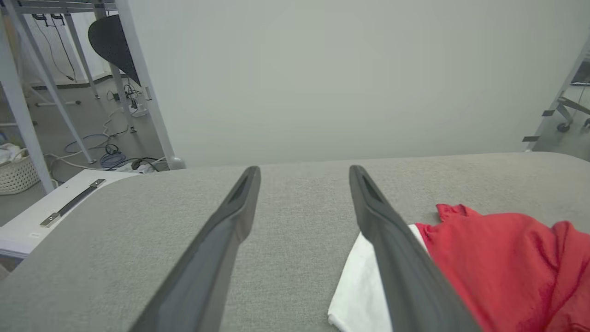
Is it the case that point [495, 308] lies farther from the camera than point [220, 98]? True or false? false
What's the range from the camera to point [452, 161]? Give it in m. The image puts point [452, 161] at a depth of 0.461 m.
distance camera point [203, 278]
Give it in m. Seen from the camera, point [203, 278] lies at a depth of 0.059 m.
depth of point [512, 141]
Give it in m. The camera's distance to point [512, 141] comes out to 0.715 m.
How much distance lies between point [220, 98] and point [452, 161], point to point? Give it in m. distance from point [220, 98] to point [452, 161] is roughly 0.563 m
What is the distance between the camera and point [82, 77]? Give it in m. Point [82, 77] is at a depth of 2.045 m.
